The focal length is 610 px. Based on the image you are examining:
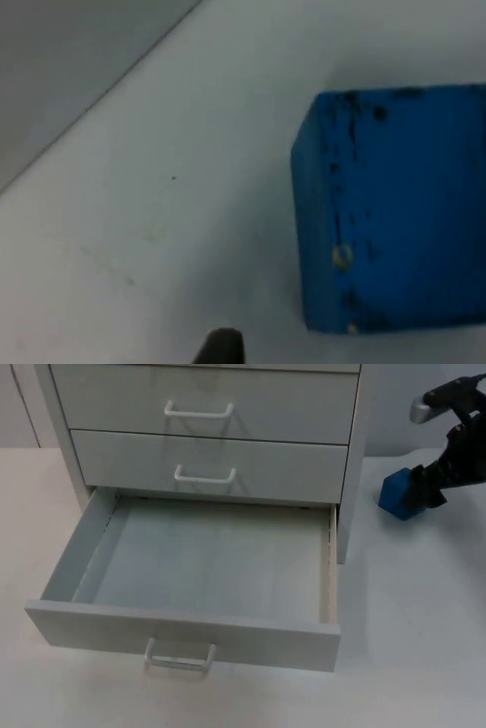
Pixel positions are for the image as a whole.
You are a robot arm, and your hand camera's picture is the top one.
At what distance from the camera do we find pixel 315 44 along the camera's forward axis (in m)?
0.18

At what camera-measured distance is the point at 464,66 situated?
0.596 feet

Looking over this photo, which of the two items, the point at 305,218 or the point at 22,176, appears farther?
the point at 22,176

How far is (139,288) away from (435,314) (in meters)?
0.08

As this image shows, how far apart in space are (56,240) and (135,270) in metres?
0.02

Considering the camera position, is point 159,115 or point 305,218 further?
point 159,115

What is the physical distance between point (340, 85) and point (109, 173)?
7.0cm

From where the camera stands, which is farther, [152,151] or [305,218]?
[152,151]

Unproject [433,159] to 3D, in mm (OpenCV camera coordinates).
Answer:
(36, -4, 116)

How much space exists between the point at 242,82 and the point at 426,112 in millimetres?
71

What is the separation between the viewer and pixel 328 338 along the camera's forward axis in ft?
0.52

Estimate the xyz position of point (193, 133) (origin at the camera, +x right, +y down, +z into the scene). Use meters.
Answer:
(-0.014, -0.014, 0.173)

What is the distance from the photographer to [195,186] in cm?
16.8

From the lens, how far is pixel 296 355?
0.16 m

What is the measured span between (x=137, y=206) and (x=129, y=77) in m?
0.04

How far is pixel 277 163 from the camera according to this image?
0.17 m

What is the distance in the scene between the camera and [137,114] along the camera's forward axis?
0.17 meters

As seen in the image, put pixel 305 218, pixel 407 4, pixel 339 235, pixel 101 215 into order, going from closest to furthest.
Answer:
pixel 339 235
pixel 305 218
pixel 101 215
pixel 407 4

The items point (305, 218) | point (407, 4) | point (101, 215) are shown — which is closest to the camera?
point (305, 218)

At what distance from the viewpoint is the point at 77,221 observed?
16.5 centimetres

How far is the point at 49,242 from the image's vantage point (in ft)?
0.54

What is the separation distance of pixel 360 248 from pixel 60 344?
0.09 meters

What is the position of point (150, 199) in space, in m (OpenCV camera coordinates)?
(-0.025, 0.005, 0.167)
